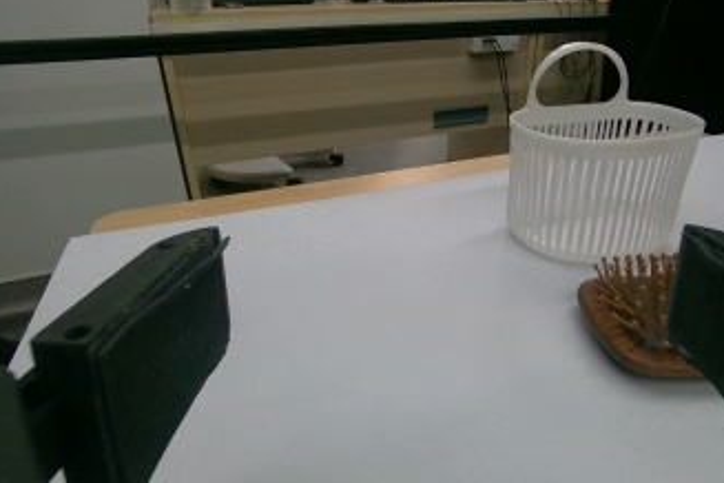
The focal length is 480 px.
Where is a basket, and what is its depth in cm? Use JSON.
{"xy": [603, 153], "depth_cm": 29.6}
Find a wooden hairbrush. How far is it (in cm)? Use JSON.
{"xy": [623, 297], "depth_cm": 27.8}
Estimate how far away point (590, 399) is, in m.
0.230
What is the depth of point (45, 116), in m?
1.192
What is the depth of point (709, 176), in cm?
50.1
